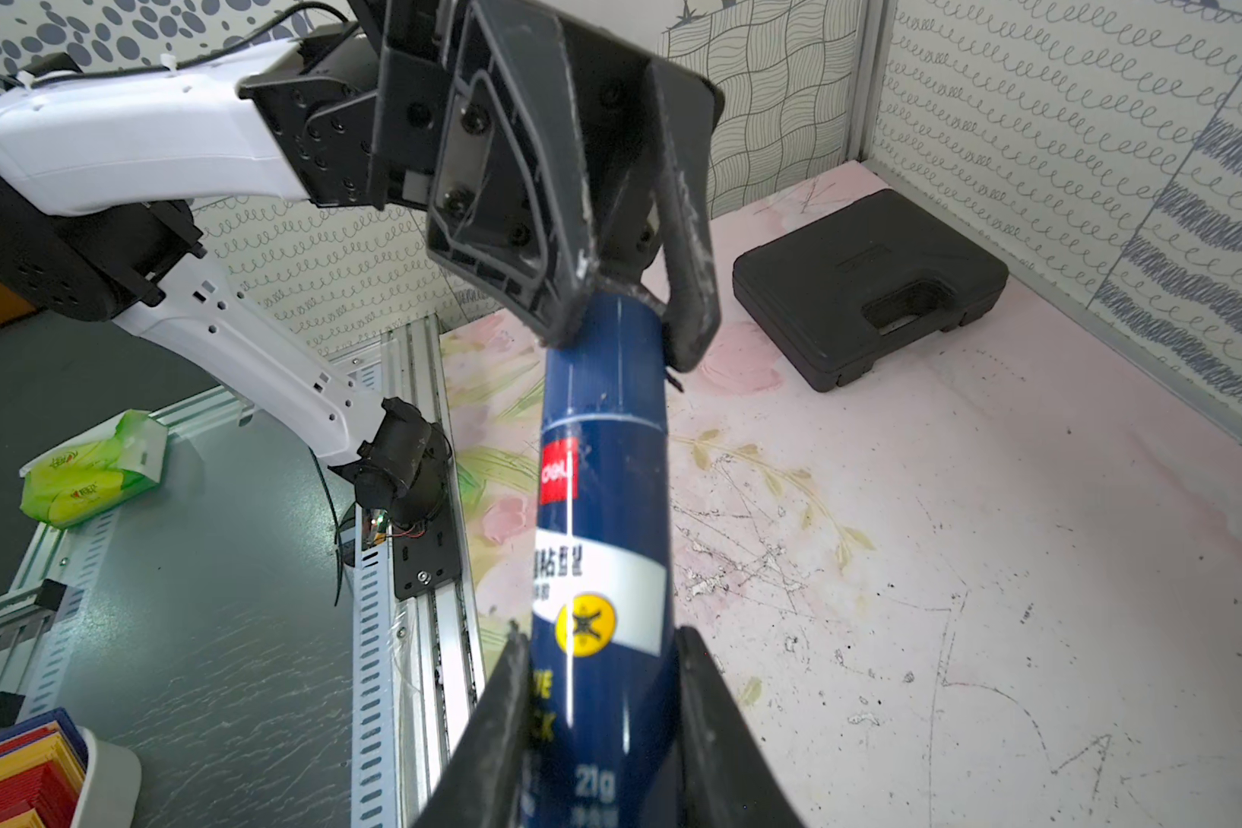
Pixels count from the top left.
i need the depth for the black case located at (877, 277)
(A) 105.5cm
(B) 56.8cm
B

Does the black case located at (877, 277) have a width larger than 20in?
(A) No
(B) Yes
A

